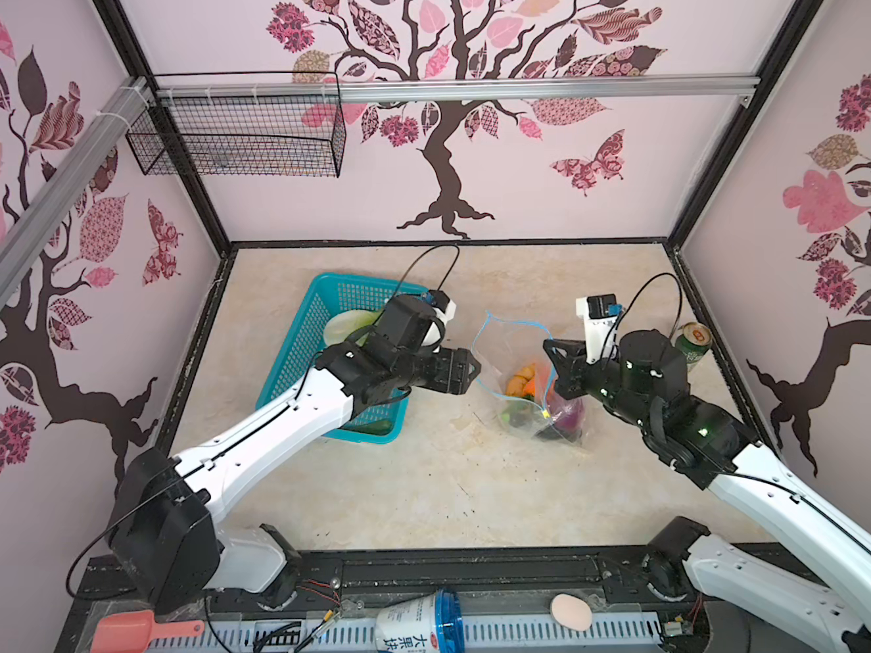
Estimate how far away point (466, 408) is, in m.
0.951
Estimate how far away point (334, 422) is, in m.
0.539
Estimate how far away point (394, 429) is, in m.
0.824
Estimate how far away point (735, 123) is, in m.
0.995
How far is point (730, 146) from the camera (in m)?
1.024
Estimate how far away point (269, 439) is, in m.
0.474
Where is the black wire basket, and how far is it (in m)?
(195, 123), 0.965 m
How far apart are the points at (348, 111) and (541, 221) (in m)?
0.557
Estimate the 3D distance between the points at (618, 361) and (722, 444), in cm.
13.4
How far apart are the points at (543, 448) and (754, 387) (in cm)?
49.2
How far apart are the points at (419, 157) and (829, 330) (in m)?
0.851
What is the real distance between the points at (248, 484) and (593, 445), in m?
0.637
